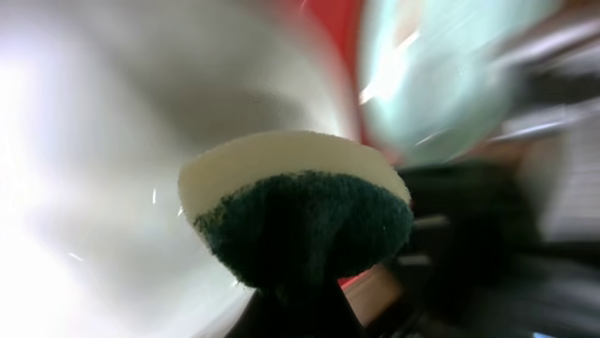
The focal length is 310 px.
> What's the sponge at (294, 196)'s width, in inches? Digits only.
2.0
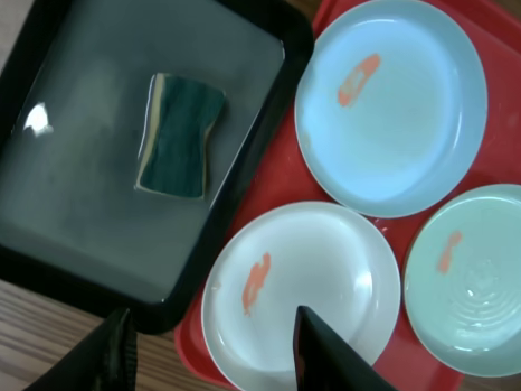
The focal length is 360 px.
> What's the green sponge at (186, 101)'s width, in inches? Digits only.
1.8
